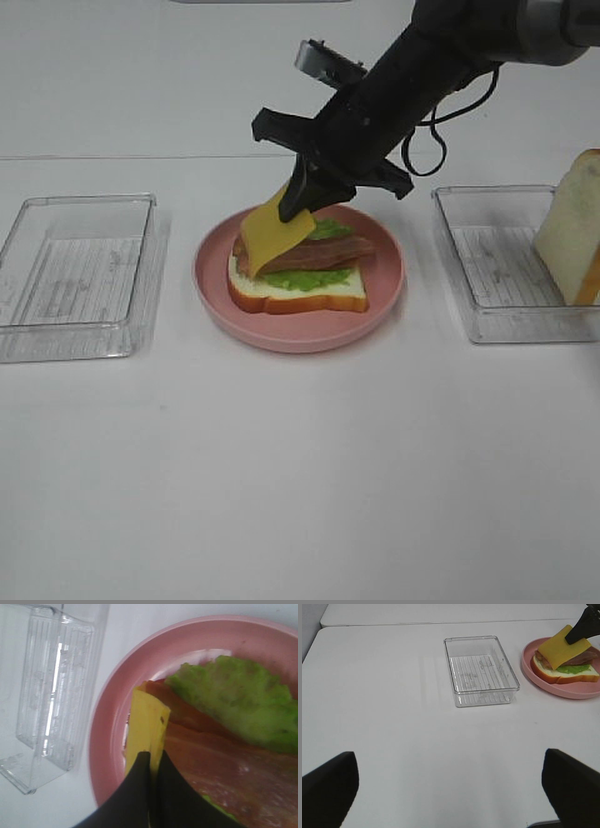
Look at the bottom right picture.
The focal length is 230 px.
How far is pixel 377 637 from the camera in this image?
639 millimetres

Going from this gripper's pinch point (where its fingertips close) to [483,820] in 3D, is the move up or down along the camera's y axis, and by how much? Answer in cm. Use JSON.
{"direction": "down", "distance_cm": 13.4}

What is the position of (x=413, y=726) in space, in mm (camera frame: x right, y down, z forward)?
(-71, 39, 444)

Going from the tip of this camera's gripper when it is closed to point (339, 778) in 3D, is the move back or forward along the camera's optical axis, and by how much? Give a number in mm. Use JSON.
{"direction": "back", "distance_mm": 20}

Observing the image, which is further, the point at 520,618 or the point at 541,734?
the point at 520,618

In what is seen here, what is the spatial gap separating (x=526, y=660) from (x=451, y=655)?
0.622 ft

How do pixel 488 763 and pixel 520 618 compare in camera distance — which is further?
pixel 520 618

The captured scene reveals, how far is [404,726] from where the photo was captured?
1.455 feet

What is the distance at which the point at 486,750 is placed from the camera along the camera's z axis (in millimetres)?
413

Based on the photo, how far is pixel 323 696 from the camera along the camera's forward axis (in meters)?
0.489

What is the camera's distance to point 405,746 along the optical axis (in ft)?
1.361

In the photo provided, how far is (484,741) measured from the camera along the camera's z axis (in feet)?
1.397

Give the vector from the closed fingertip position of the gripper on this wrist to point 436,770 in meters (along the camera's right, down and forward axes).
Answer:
(-0.023, 0.076, 0.265)

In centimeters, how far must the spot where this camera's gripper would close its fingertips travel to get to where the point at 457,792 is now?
26.3

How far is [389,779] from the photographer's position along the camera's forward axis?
373 mm

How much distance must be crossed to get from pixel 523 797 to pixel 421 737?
19.9cm

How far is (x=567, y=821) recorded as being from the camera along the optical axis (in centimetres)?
10.1

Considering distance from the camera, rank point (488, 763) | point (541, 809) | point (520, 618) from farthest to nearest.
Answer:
point (520, 618), point (488, 763), point (541, 809)

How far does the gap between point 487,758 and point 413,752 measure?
0.131 metres

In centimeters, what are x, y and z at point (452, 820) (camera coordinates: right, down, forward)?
(0.4, 16.5, 33.5)

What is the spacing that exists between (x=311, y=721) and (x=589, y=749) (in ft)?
1.709

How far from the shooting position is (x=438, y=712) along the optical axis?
0.470m

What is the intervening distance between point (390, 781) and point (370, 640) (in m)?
0.414

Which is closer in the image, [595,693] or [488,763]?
[488,763]

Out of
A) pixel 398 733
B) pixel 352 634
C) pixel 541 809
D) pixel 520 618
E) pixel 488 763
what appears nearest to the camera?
pixel 541 809

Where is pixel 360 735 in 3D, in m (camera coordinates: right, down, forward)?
(-0.166, 0.054, 0.427)

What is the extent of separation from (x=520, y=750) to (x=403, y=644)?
406 mm
